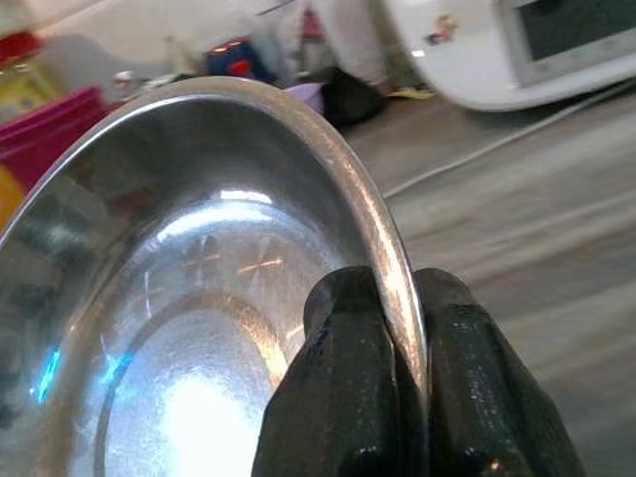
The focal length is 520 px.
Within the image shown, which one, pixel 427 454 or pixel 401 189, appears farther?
pixel 401 189

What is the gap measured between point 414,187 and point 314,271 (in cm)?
25.2

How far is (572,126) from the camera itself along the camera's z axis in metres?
0.354

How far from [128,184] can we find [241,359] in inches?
2.49

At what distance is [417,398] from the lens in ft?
0.225

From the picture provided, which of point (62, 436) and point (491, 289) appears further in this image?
point (491, 289)

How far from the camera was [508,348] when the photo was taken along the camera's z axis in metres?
0.070

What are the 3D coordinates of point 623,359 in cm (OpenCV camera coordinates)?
(11.0, 4.3, 18.0)

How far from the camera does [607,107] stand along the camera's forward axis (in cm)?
35.7

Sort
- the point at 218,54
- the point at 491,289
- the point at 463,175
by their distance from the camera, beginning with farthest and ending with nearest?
the point at 218,54, the point at 463,175, the point at 491,289

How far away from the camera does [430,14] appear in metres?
0.416

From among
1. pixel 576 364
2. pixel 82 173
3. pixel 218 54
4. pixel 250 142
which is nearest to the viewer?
pixel 250 142

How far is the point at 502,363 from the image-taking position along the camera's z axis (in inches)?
2.57

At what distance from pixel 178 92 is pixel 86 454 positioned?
114mm

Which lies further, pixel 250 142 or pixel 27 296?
pixel 27 296

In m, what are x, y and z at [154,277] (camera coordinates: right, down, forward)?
(-0.052, 0.013, 0.169)

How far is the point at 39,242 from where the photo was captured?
6.45 inches

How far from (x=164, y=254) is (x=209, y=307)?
2.7 centimetres

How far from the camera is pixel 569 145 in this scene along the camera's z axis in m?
0.332

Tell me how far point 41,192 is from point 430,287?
123mm

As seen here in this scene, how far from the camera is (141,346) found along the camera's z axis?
164 millimetres

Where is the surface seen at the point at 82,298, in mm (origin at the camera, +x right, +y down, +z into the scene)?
(-77, 20, 175)

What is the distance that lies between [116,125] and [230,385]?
7.5 cm
